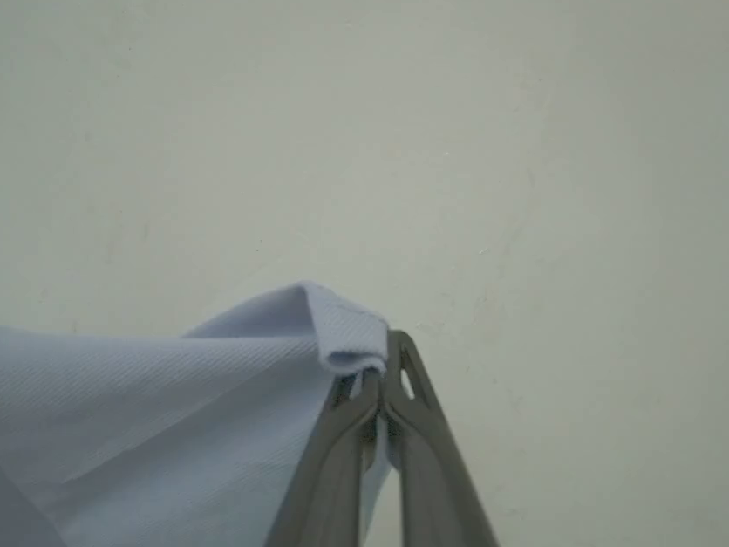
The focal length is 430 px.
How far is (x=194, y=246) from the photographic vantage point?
271 mm

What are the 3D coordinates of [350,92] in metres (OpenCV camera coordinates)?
(-0.010, -0.120, 0.287)

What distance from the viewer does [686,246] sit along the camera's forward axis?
270mm

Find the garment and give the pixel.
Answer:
[179, 438]

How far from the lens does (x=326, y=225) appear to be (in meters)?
0.271

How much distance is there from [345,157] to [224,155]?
7.4 centimetres

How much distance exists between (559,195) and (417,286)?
0.107 m

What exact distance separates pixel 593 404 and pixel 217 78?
0.331 metres

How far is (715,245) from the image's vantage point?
0.273 meters

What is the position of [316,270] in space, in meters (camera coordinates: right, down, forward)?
(-0.030, -0.002, 0.270)

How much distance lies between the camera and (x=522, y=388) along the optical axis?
0.923 ft

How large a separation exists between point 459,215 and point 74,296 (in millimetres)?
250

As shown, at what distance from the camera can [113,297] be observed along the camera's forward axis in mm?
278

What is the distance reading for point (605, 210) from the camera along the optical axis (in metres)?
0.265

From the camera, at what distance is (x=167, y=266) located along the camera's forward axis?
0.273 metres
